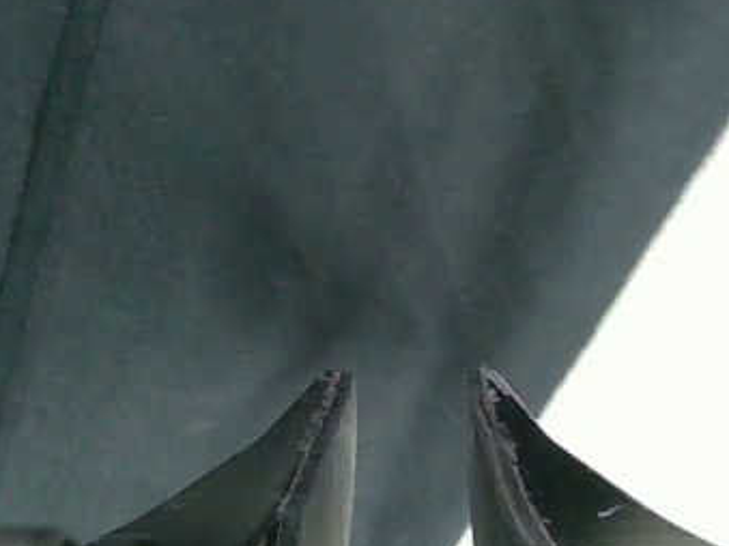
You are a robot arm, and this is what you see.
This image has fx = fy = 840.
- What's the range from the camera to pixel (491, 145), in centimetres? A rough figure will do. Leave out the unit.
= 15
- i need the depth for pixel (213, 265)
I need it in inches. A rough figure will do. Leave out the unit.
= 6
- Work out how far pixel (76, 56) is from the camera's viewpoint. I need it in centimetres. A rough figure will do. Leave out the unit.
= 13
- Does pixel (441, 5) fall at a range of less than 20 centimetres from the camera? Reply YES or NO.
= YES.
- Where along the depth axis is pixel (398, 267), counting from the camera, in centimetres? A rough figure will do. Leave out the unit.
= 16
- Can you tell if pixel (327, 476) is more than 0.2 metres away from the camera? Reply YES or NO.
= NO.
